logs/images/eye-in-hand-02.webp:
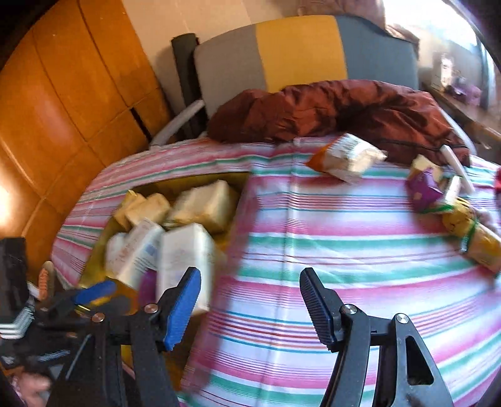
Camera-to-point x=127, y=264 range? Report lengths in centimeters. 21.1
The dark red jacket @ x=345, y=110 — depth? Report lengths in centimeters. 31.3
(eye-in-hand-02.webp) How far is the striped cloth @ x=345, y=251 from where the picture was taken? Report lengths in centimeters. 20.6
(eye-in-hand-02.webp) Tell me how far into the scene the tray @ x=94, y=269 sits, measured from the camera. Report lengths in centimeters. 25.7
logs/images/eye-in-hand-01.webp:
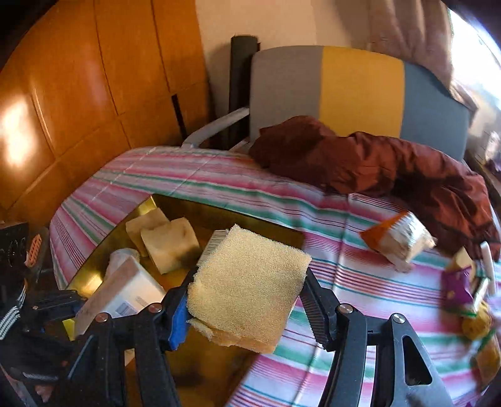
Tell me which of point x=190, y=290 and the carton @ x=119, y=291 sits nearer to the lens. point x=190, y=290
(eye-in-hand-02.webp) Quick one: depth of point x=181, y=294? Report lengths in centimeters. 8.9
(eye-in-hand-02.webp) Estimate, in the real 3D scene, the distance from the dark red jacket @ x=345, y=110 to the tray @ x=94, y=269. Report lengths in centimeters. 57.7
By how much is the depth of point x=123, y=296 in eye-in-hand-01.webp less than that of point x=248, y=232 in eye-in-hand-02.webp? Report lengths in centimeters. 13.5
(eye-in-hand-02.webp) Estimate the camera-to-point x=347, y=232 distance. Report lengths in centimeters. 22.0
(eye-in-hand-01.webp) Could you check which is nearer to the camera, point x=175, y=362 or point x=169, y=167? point x=175, y=362
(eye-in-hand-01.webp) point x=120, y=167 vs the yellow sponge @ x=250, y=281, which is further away point x=120, y=167
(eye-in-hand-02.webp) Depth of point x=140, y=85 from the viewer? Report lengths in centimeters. 92.4
